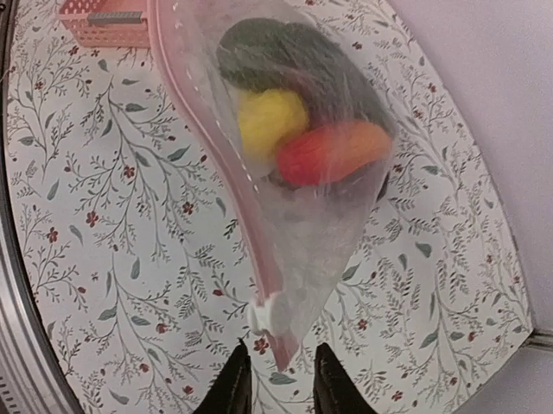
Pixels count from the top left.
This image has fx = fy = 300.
how far do the fingers have to go forward to get to the pink basket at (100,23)
[m]
Answer: 0.292
Find the gripper displacement, left-right and up-down in the camera view, that aligns it with the pink basket. [m] Use signs: + is right and up.
Answer: [-0.228, +0.179]
